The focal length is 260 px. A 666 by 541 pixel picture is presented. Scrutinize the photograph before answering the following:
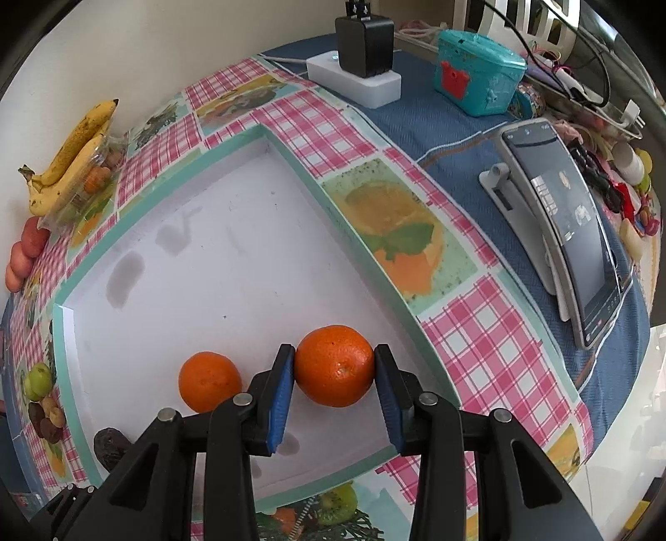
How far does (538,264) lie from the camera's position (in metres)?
0.132

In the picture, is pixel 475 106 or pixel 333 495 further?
pixel 475 106

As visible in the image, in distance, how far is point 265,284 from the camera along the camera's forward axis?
15.1cm

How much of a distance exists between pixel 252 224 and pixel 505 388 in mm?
193

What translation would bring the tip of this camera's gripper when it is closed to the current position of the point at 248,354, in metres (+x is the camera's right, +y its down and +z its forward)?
(-0.050, 0.003, 0.010)

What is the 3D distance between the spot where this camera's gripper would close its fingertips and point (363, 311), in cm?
3.0

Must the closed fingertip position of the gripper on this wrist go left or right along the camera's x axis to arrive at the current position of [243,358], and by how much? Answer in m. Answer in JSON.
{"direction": "left", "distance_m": 0.053}

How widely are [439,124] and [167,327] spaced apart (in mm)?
277

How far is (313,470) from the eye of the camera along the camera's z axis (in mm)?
115

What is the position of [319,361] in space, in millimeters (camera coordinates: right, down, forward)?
(-5, 31, 102)

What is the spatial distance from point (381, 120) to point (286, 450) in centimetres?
25.5

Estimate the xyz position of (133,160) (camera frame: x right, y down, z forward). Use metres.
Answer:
(-0.263, -0.167, 0.231)

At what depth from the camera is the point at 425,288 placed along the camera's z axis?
0.467 feet

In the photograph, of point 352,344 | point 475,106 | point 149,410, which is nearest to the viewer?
point 352,344

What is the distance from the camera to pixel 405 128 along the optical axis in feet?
0.595

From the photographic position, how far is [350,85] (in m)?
0.191

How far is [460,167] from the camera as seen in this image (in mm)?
166

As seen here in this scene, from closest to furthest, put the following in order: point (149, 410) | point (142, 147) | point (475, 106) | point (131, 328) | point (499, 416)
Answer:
1. point (499, 416)
2. point (149, 410)
3. point (131, 328)
4. point (475, 106)
5. point (142, 147)

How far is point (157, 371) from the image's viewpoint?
0.141 meters

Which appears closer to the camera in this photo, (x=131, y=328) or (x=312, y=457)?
(x=312, y=457)

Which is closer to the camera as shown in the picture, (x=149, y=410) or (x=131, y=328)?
(x=149, y=410)

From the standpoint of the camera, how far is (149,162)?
210 millimetres

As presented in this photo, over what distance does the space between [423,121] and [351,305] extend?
17.9 centimetres

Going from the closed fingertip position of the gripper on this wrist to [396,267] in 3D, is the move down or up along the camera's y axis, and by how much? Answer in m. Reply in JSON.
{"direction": "up", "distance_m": 0.047}

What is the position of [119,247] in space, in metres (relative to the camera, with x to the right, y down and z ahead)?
(-0.192, -0.035, 0.170)

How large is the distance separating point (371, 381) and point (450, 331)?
0.191ft

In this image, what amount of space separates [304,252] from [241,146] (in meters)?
0.106
